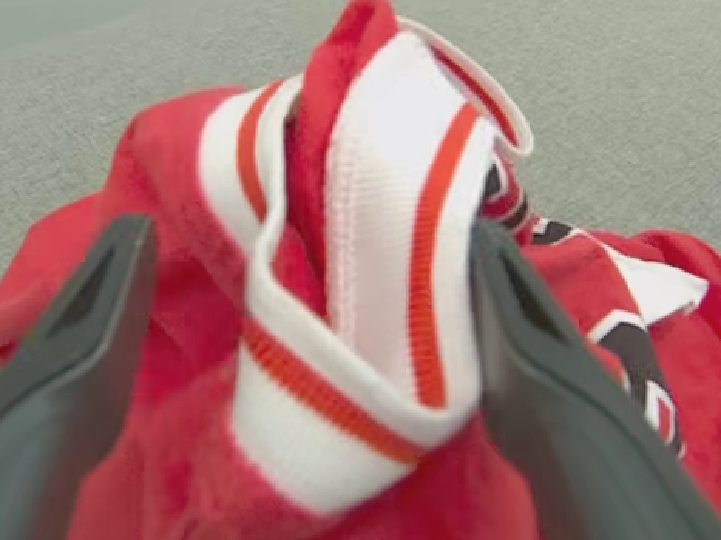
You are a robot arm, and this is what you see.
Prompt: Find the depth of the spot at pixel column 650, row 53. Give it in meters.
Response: 0.439m or so.

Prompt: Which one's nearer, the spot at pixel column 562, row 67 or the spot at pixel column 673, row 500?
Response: the spot at pixel column 673, row 500

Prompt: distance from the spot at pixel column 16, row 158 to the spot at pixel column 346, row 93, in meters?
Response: Straight line: 0.214m.

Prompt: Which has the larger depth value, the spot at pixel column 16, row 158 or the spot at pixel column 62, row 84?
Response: It's the spot at pixel column 62, row 84.

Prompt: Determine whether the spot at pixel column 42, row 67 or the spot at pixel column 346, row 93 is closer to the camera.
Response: The spot at pixel column 346, row 93, it seems.

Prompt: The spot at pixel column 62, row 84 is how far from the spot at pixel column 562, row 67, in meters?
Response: I'd say 0.257m.

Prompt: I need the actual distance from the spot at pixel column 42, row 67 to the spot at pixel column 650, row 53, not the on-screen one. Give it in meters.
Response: Roughly 0.333m.

